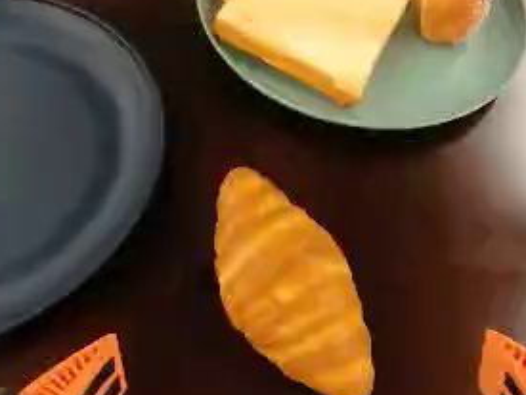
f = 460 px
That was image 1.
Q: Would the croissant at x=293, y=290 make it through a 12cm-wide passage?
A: yes
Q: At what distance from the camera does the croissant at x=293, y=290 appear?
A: about 22.0cm
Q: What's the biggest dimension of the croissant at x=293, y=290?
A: about 11.9cm
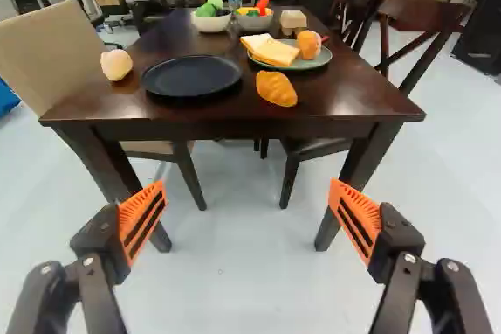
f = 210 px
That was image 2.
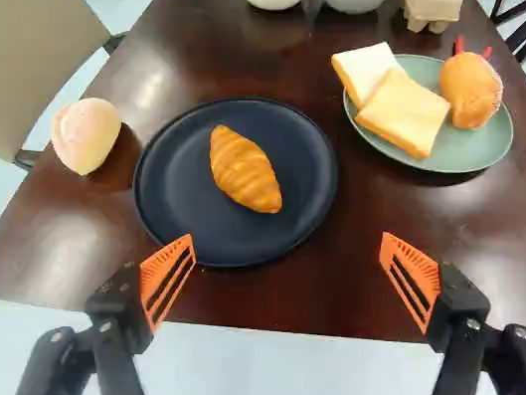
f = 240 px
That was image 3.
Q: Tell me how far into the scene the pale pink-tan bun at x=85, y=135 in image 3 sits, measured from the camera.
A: about 28.8cm
